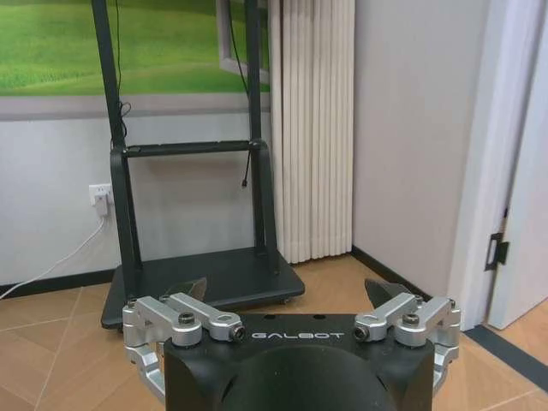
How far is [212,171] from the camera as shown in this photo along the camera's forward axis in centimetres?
146.2

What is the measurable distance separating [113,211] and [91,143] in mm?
280

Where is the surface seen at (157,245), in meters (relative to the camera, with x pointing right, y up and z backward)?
(-0.498, -0.167, -1.469)

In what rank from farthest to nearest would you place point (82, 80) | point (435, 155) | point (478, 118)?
point (82, 80)
point (435, 155)
point (478, 118)

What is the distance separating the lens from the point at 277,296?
3.870ft

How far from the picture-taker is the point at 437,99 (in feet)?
3.474

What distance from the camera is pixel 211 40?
131.1 centimetres

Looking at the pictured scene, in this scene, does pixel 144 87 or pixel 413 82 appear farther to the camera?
pixel 144 87

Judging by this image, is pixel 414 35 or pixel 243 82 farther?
pixel 243 82

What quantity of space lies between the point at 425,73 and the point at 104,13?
1074 millimetres

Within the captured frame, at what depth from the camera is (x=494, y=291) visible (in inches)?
42.25

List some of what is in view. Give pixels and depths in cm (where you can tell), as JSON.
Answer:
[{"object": "black stand", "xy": [198, 274]}, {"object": "pale curtain", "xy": [312, 128], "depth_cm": 140.8}]

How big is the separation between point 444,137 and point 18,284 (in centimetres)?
166.9

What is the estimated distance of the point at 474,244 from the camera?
99.8cm

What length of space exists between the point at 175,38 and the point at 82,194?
71.3 centimetres

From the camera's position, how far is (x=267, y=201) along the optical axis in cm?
126.1

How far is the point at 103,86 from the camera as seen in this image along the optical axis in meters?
1.239

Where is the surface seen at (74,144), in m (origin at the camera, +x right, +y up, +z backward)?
(-0.744, 0.241, -1.263)
